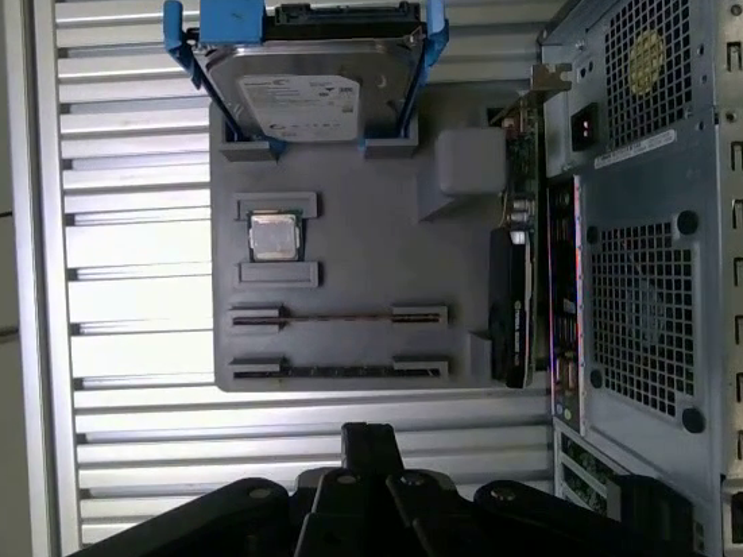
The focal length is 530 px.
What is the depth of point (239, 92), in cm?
26.4
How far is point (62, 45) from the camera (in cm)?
37.4
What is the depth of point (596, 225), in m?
0.293
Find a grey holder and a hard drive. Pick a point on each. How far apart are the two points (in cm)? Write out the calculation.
Grey holder: at (344, 188), depth: about 36.3 cm
Hard drive: at (310, 88), depth: about 26.2 cm
Difference in the image plane: about 3.8 cm
Depth difference = 36.3 - 26.2 = 10.1 cm
Total distance = sqrt(difference in the image plane^2 + depth difference^2) = sqrt(3.8^2 + 10.1^2) = 10.8 cm
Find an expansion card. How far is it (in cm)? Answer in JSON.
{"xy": [514, 312], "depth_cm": 29.4}
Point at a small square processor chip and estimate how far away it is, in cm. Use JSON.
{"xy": [275, 235], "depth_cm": 35.7}
